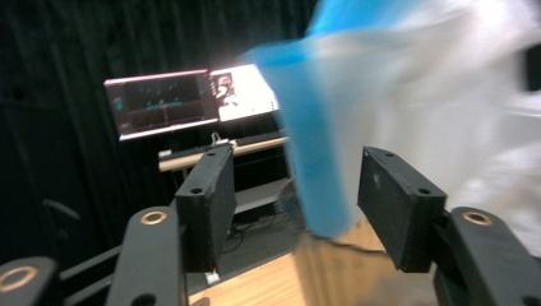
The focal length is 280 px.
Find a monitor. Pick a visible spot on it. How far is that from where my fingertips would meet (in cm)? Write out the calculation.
Where the fingertips would meet: at (296, 170), depth ≈ 11.2 cm
Monitor: at (160, 103), depth ≈ 166.7 cm
Ahead = object depth - fingertip depth = 166.7 - 11.2 = 155.5 cm
Right of the fingertips ≈ -67.6 cm
Down from the fingertips ≈ -30.7 cm
Total distance = √(ahead² + right² + down²) = √(155.5² + (-67.6)² + (-30.7)²) = 172.3 cm
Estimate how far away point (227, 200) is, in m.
0.093
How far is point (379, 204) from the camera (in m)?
0.091
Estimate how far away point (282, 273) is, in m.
0.527
